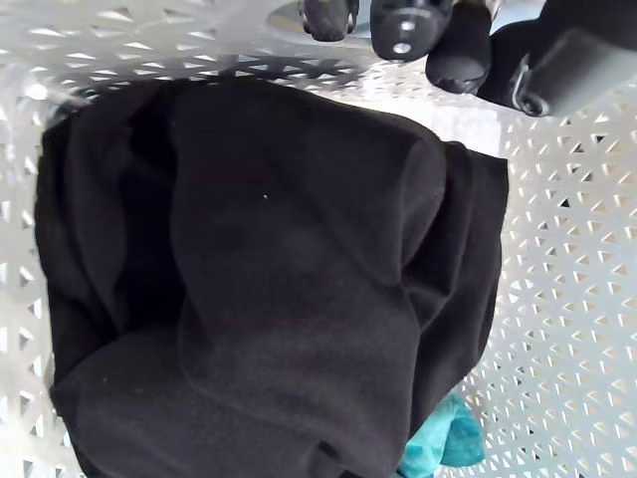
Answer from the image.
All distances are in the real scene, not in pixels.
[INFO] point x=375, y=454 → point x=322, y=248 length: 6.8 cm
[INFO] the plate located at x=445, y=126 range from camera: Can't see any plate
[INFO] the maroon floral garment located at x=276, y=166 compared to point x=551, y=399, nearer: Not in view
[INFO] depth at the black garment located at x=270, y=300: 7.6 cm
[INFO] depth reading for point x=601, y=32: 5.9 cm
